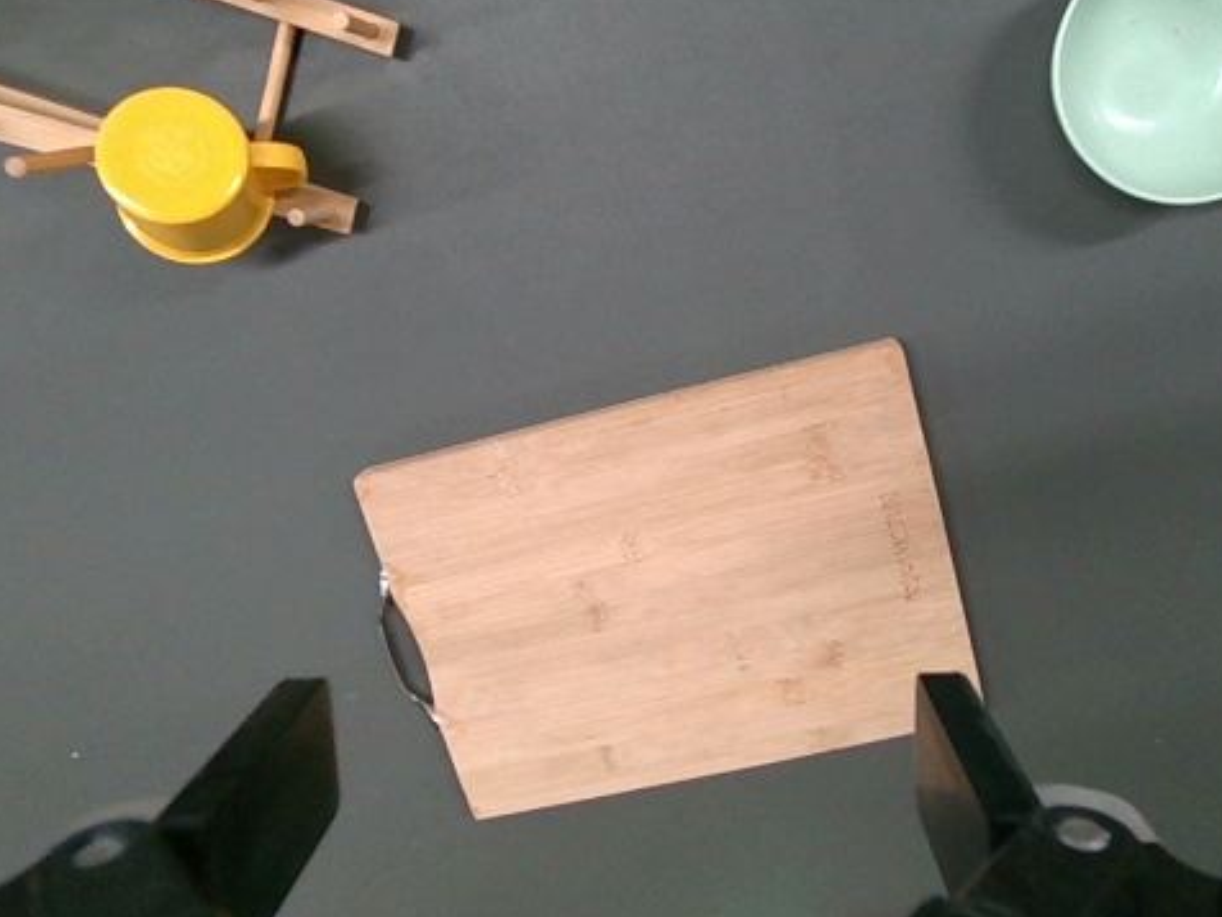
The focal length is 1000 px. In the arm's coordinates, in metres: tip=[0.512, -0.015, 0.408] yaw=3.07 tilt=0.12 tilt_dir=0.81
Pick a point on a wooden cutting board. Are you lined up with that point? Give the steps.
Wooden cutting board: at (697, 581)
Going straight down, the gripper lands at: (729, 339)
Offset right in the image: about -0.021 m
Offset up in the image: about -0.144 m
Image right, in the arm's axes = (cos(yaw), sin(yaw)) = (cos(3.07), sin(3.07)) = (-0.997, 0.072)
Image up, in the arm's axes = (-sin(yaw), cos(yaw)) = (-0.072, -0.997)
Move = offset right * image right + offset up * image up = -0.021 * (-0.997, 0.072) + (-0.144) * (-0.072, -0.997) = (0.031, 0.142) m
New position = tip + move = (0.512, -0.015) + (0.031, 0.142) = (0.543, 0.127) m
Distance to move = sqrt(0.031^2 + 0.142^2) = 0.145 m
Lined up (within 0.02 m)? 0.145 >= 0.02, so no
